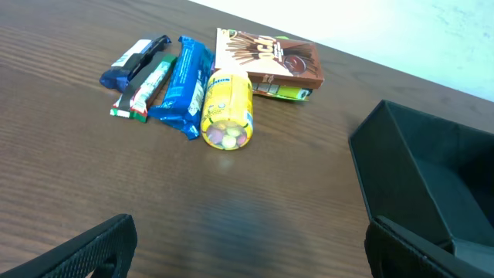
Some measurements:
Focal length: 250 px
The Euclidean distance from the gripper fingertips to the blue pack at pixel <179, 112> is 19.1 cm.
